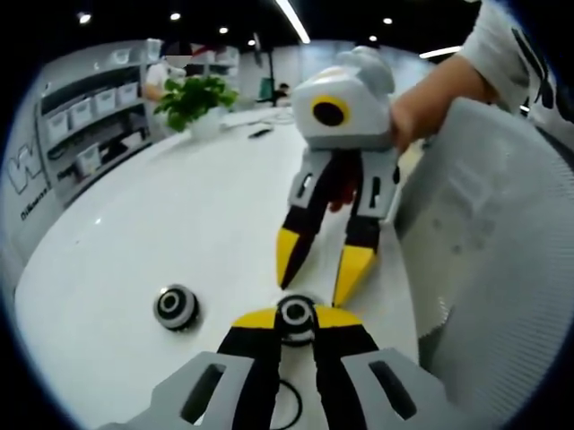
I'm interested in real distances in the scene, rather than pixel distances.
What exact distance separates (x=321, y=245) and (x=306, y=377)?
0.129 meters

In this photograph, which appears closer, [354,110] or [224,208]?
[354,110]

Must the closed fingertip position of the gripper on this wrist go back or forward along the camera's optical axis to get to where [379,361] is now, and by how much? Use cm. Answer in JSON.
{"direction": "back", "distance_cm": 6.6}

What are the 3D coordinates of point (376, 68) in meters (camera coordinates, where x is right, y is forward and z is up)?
(0.059, 0.094, 0.109)

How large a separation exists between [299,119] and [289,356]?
0.582 feet

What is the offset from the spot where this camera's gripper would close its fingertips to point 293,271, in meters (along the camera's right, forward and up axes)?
(-0.003, 0.043, 0.015)

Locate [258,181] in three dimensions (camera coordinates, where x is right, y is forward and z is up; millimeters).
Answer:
(-59, 321, 67)

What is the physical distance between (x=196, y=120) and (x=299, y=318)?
78.5 cm

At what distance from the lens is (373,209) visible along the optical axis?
0.419ft

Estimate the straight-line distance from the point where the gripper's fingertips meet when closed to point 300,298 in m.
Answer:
0.015

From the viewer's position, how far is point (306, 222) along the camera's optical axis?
15.5 cm

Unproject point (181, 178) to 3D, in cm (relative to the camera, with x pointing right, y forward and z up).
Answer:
(-25.1, 37.0, 9.4)

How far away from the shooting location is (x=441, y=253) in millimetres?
165

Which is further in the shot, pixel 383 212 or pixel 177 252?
pixel 177 252

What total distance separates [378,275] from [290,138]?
1.629ft

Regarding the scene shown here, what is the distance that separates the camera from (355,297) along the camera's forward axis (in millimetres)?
146

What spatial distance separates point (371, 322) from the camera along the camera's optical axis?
0.126m

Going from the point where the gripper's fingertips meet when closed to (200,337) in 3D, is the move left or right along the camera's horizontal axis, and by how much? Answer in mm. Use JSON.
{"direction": "left", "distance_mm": 78}

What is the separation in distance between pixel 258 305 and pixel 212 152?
19.54 inches

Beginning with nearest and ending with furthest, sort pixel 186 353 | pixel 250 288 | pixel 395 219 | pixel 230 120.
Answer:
pixel 186 353 < pixel 250 288 < pixel 395 219 < pixel 230 120

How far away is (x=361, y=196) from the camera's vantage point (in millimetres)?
135

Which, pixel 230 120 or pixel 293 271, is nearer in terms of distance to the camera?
pixel 293 271

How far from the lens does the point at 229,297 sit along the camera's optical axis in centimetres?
15.1

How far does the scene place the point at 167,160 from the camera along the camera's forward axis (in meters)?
0.520

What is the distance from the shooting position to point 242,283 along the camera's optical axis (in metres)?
0.163

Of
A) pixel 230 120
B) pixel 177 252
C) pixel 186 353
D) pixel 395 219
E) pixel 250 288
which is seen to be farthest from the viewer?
pixel 230 120

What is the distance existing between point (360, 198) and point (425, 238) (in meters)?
0.130
